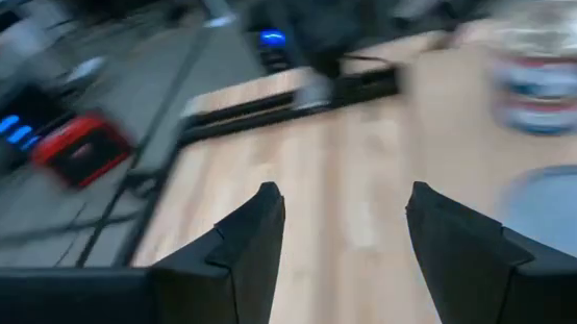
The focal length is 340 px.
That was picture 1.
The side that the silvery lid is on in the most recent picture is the right.
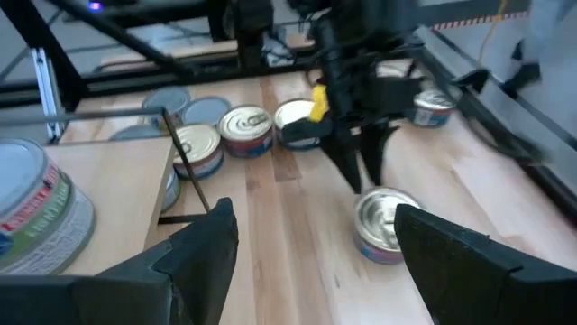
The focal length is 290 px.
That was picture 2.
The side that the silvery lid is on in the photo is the left.
